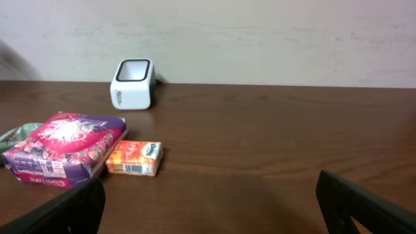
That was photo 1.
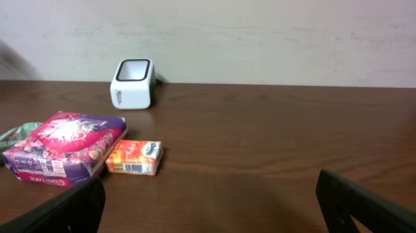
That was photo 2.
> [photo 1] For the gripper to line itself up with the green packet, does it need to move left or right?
left
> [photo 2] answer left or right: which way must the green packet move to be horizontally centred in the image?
right
